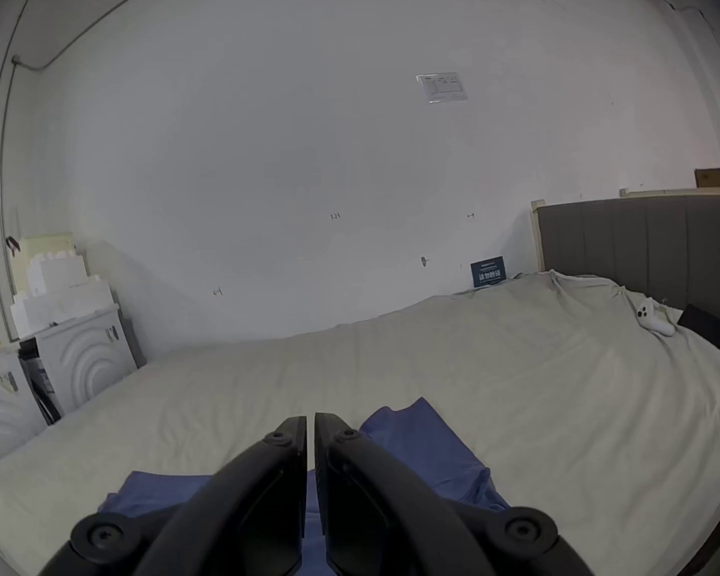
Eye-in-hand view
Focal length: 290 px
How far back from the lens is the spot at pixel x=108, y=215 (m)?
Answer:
1.175 m
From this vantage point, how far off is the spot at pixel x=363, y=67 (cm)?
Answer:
112.5 cm
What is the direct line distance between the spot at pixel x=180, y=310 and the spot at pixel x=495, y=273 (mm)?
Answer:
1601 mm
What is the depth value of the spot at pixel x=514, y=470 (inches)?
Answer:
12.8 in
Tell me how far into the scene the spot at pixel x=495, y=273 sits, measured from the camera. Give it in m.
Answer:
1.311 m
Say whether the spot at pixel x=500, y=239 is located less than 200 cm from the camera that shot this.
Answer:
yes
